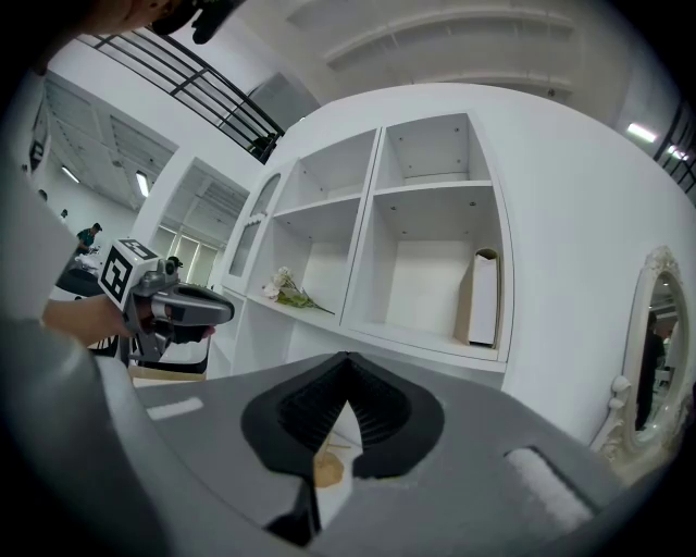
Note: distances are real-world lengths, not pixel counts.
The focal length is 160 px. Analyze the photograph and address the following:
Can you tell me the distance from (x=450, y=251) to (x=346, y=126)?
1.148 meters

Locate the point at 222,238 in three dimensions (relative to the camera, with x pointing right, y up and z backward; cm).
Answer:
(-305.3, 89.7, -337.8)

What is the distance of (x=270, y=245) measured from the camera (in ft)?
1.923

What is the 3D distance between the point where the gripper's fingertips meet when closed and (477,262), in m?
0.271

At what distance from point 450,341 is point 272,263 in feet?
1.999

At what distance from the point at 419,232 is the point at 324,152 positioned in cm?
50.1

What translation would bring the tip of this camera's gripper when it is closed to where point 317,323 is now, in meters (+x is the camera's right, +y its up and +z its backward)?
(-0.060, -0.050, -0.236)

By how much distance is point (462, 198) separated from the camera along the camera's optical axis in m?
0.288

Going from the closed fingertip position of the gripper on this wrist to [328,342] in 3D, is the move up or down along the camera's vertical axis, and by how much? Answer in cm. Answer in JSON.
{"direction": "down", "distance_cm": 19.9}

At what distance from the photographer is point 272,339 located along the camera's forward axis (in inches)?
24.55

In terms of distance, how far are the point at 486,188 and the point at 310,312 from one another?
49.9cm

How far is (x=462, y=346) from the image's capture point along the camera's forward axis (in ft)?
0.671

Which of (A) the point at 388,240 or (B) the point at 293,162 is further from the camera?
(B) the point at 293,162

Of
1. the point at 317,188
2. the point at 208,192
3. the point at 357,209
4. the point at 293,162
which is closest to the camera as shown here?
the point at 357,209

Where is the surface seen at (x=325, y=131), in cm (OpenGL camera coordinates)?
(-18.2, 117.4, -107.5)

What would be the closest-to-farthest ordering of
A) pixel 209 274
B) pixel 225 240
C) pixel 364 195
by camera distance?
pixel 364 195 → pixel 225 240 → pixel 209 274

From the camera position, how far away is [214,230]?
10.356 feet

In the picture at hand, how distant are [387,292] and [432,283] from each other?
5.43 inches

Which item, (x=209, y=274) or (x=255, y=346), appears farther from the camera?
(x=209, y=274)

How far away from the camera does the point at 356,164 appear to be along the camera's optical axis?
615 millimetres

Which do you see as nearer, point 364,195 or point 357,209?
point 364,195

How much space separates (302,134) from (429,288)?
1.866 meters

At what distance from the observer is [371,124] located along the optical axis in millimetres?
811

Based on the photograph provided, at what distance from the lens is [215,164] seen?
1265 mm

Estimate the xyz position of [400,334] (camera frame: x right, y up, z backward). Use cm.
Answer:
(9.7, -10.8, -28.5)

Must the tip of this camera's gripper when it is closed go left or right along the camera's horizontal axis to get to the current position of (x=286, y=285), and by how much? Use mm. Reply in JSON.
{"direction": "left", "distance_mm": 190}

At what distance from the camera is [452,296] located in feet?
1.388
